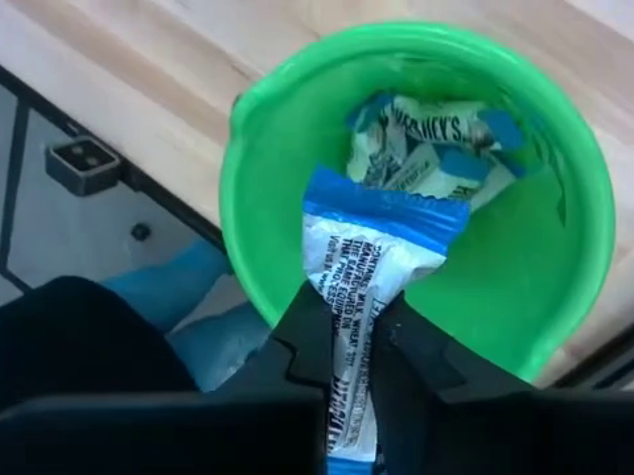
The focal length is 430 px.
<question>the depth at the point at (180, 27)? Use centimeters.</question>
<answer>33.4 cm</answer>
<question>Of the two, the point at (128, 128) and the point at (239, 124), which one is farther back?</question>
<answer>the point at (128, 128)</answer>
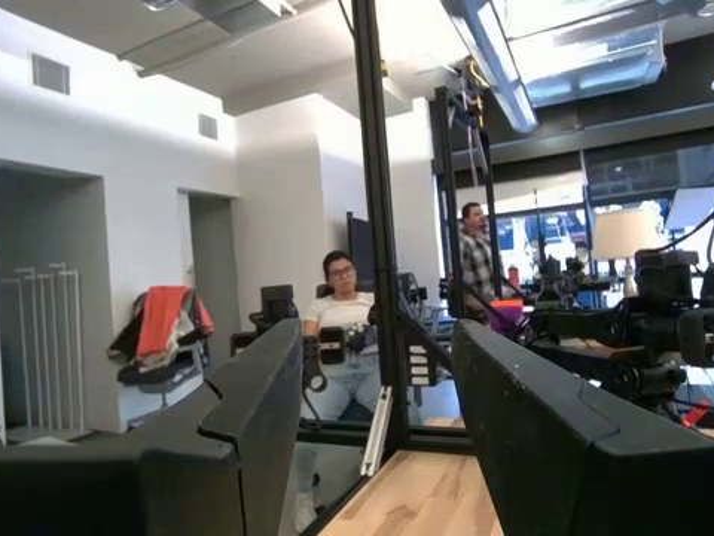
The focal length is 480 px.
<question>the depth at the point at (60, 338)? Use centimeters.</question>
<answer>390.0 cm</answer>
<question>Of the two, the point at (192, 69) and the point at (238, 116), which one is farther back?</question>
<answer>the point at (238, 116)</answer>
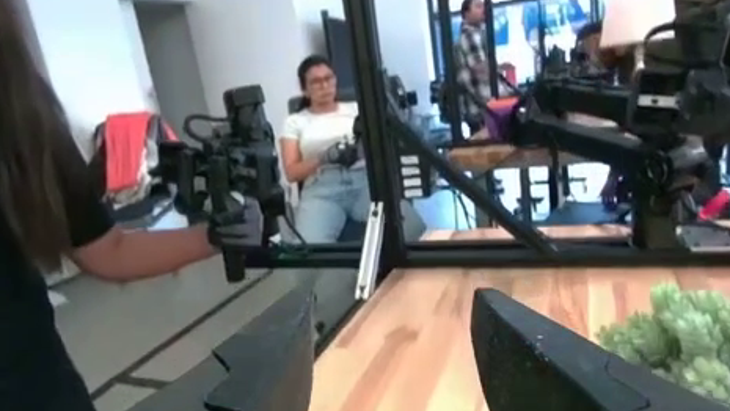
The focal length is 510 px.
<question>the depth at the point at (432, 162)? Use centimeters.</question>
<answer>73.1 cm</answer>
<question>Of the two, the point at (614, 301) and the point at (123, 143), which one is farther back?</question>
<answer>the point at (123, 143)</answer>
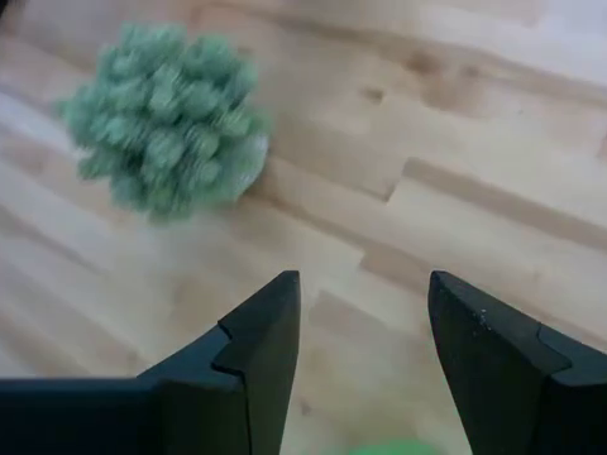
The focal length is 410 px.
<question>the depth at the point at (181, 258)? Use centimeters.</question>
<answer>40.2 cm</answer>
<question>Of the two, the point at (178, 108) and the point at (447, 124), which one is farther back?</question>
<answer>the point at (447, 124)</answer>
